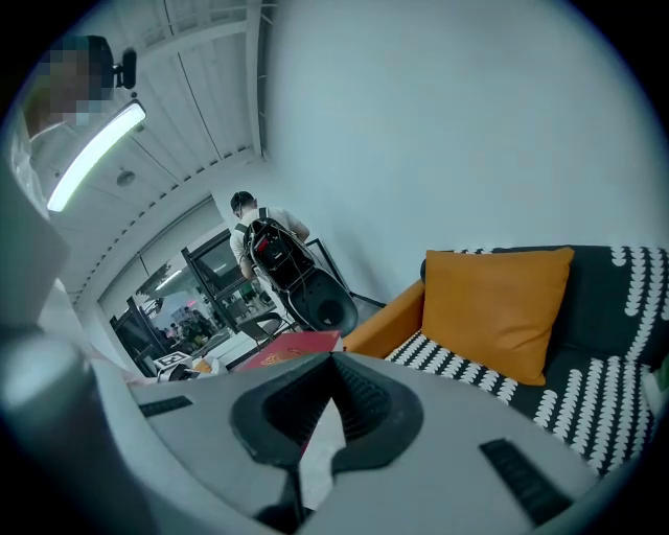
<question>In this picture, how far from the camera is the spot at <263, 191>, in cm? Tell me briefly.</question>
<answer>Along the camera's viewing axis, the spot at <263, 191> is 207.3 centimetres out.</answer>
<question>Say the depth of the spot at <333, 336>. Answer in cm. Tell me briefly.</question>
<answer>The spot at <333, 336> is at a depth of 31.2 centimetres.</answer>
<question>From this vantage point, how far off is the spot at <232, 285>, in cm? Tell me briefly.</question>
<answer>The distance from the camera to the spot at <232, 285> is 223.7 centimetres.</answer>
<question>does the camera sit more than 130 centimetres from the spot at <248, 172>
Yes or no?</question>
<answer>Yes.</answer>
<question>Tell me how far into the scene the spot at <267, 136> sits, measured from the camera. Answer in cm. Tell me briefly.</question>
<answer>The spot at <267, 136> lies at roughly 154.1 centimetres from the camera.</answer>
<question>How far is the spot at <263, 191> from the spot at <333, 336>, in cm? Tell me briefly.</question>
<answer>distance from the spot at <263, 191> to the spot at <333, 336> is roughly 241.6 centimetres</answer>
